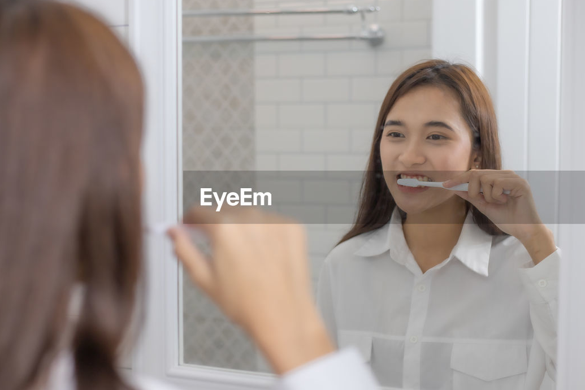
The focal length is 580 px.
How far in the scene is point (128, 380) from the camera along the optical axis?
0.47 metres

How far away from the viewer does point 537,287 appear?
0.88 m

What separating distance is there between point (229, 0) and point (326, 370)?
746mm

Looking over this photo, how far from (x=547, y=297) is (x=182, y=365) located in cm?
65

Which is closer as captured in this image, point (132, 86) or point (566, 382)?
point (132, 86)

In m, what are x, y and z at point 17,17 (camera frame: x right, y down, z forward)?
(-0.20, -0.13, 0.43)

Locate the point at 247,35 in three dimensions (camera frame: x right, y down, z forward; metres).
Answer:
(-0.08, -0.28, 1.00)

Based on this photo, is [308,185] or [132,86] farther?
[308,185]

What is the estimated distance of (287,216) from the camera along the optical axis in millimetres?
998

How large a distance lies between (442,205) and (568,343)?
0.91ft

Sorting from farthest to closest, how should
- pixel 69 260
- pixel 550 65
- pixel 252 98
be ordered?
pixel 252 98 > pixel 550 65 > pixel 69 260

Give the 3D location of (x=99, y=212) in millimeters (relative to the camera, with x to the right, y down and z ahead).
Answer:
(-148, 14, 443)

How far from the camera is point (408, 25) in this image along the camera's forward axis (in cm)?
90

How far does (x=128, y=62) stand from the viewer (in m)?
0.46

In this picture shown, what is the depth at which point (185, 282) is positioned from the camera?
109 centimetres

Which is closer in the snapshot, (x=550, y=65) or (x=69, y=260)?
(x=69, y=260)

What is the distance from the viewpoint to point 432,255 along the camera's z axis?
924 mm

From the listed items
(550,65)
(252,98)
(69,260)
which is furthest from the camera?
(252,98)

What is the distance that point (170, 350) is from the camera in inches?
42.4

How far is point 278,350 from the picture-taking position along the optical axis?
48cm

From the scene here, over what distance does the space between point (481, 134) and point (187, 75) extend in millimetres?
533

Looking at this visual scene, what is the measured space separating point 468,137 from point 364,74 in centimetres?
19

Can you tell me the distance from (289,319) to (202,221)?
0.12 meters
